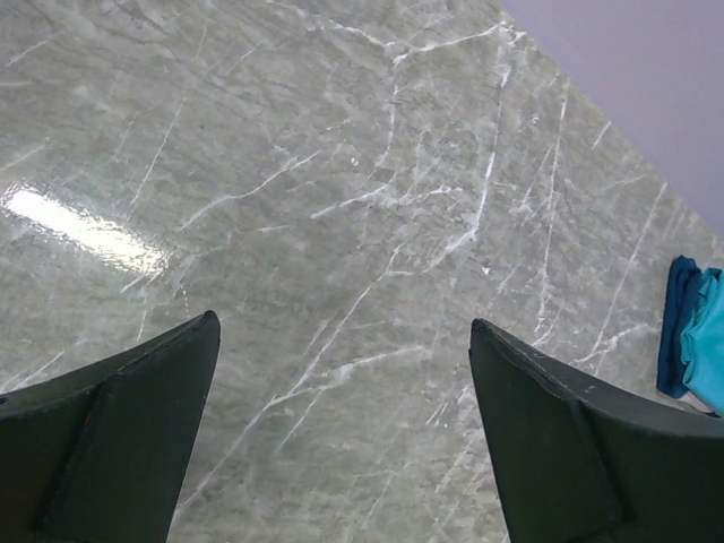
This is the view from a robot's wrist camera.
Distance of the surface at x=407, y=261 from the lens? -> 40.7 centimetres
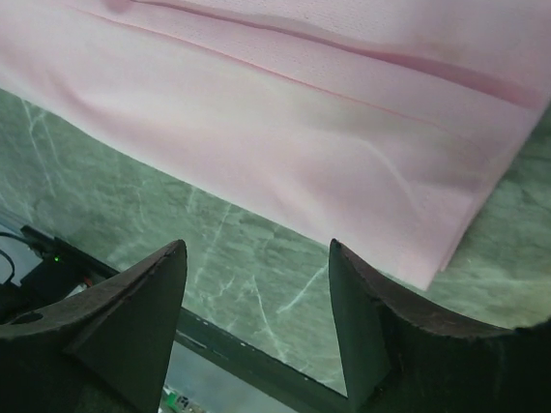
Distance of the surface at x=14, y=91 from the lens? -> 28.2 centimetres
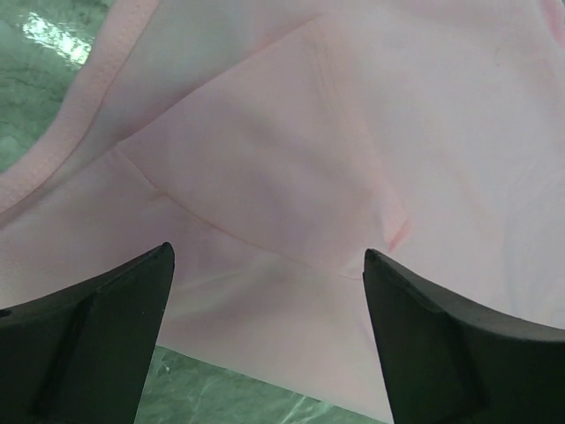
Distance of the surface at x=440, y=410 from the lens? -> 7.9 centimetres
